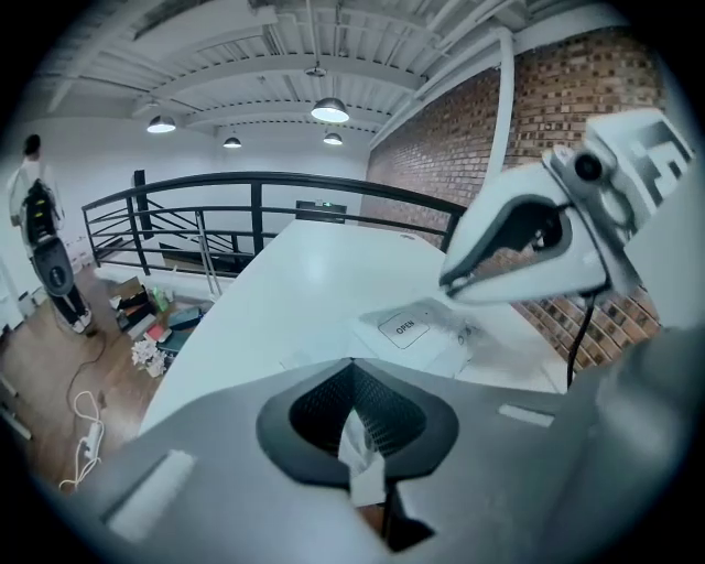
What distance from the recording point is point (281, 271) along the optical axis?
1.022ft

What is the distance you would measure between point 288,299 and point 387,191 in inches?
39.76

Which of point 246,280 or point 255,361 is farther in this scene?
point 246,280

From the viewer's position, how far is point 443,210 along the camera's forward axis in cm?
109.1

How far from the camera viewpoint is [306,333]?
194 millimetres

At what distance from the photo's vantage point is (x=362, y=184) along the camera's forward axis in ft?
3.154

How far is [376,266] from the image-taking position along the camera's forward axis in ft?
1.300

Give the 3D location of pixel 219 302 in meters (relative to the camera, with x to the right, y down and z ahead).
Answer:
(-0.198, 0.034, 0.209)

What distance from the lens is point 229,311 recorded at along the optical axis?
0.199m

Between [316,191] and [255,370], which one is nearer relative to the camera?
[255,370]

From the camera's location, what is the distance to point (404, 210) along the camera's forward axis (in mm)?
2490

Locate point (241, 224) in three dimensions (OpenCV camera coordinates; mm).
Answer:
(-3806, -1901, 4945)

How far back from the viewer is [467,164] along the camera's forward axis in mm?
1131

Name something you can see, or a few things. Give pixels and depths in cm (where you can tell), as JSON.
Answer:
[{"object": "wet wipes pack", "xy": [411, 328]}, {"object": "black railing", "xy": [221, 209]}, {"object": "tabletop", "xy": [310, 277], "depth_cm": 31.0}]

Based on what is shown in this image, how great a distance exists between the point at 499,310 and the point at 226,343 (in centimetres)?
48.7

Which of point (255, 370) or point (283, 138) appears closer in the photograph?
point (255, 370)

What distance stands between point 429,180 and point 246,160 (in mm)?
5765

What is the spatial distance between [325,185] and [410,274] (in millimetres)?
869
